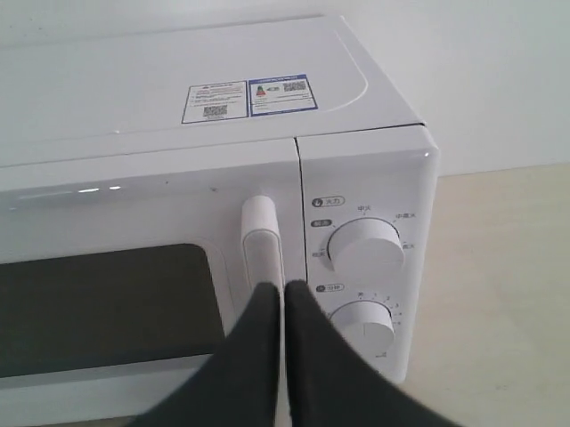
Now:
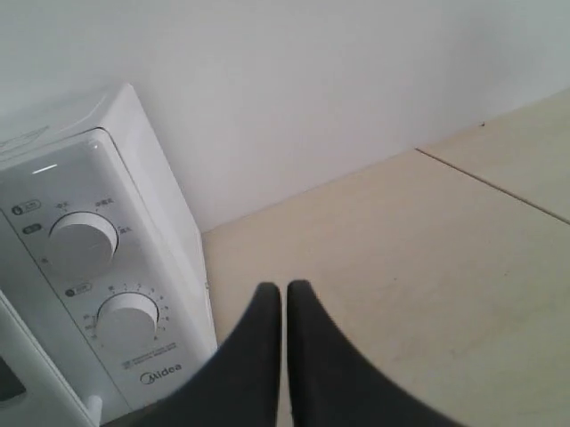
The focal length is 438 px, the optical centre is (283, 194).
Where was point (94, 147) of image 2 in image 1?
[426, 154]
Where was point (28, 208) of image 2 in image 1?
[330, 203]
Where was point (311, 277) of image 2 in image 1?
[484, 292]
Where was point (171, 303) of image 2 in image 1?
[405, 321]
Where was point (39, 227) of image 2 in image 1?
[329, 223]
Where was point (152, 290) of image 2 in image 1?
[396, 305]
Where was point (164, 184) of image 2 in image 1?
hidden
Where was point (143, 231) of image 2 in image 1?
[421, 249]
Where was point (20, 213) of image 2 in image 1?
[319, 205]
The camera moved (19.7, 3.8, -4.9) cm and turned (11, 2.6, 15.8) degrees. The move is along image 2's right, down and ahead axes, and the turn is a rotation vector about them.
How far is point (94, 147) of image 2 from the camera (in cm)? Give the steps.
Same point in image 1: (426, 154)
Lens distortion: small
With the camera's turn undone = (426, 154) rotated by (-11, -2.6, -15.8) degrees = (399, 203)
Disparity in x = 399 - 94 = 305 px
Pixels from centre = 399 - 283 = 116 px
Depth = (focal length × move right - pixels from centre × move ahead) / disparity = (438 × 19.7 - 116 × (-4.9)) / 305 = (8628.6 - (-568.4)) / 305 = 9197 / 305 = 30.2 cm
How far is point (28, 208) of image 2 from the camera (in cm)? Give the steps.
Same point in image 1: (330, 203)
Lens distortion: small
With the camera's turn undone = (330, 203) rotated by (-11, -2.6, -15.8) degrees = (323, 276)
Disparity in x = 323 - 28 = 295 px
Pixels from centre = 323 - 283 = 40 px
Depth = (focal length × move right - pixels from centre × move ahead) / disparity = (438 × 19.7 - 40 × (-4.9)) / 295 = (8628.6 - (-196)) / 295 = 8824.6 / 295 = 29.9 cm
